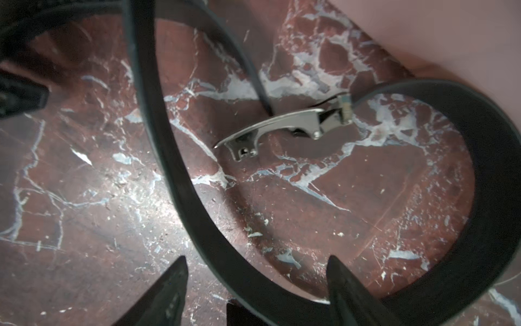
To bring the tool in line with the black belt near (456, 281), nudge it right.
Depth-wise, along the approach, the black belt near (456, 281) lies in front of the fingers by 42 mm.
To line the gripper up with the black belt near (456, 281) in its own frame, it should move 182 mm to the right and 78 mm down.
